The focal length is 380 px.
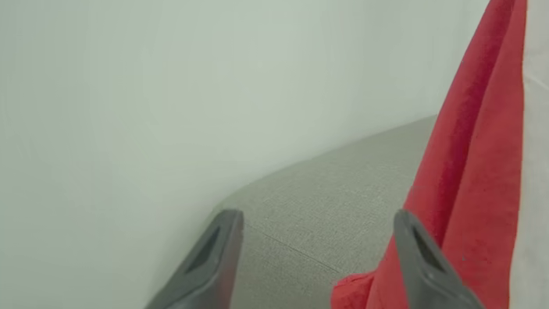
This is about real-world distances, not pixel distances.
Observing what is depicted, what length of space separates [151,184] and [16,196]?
0.580 feet

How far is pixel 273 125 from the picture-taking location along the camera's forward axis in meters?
0.758

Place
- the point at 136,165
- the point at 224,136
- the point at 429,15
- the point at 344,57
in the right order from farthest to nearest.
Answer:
1. the point at 429,15
2. the point at 344,57
3. the point at 224,136
4. the point at 136,165

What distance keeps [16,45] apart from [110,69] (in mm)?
101

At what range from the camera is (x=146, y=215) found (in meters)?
0.608

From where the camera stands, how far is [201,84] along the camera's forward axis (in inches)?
24.17

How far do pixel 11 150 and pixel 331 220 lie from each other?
39.5 cm

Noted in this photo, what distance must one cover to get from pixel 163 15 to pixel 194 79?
9.9 cm

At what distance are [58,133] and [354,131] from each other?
701mm

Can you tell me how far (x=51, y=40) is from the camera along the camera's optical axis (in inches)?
17.86

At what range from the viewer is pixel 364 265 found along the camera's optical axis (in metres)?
0.455

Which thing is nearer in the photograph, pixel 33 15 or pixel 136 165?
pixel 33 15

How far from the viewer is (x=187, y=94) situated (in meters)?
0.600

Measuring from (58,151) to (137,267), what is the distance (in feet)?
0.761

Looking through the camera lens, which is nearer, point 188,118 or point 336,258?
point 336,258

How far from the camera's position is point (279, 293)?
19.52 inches

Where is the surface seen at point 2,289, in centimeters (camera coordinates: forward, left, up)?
(47.9, 34.0, -16.9)

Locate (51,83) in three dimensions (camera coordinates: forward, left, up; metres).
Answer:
(0.465, 0.250, 0.078)

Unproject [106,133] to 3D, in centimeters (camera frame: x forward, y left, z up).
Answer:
(52.6, 21.7, 2.6)

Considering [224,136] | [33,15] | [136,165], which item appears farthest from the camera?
[224,136]

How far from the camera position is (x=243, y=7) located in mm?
628

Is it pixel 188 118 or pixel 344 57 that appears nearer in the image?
pixel 188 118

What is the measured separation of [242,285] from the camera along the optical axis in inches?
21.07
